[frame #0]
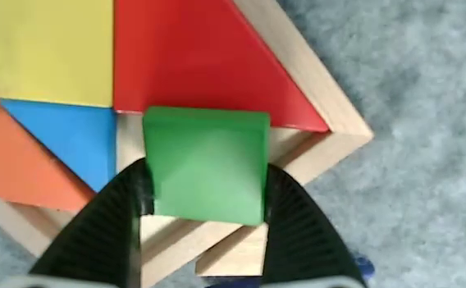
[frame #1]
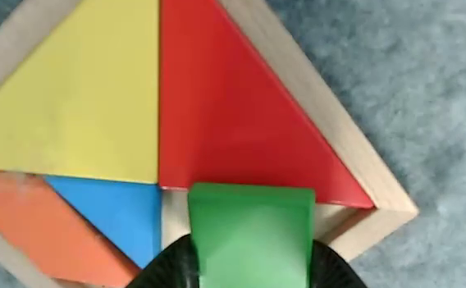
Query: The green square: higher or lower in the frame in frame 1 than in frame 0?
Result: Lower
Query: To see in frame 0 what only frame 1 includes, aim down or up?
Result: Up
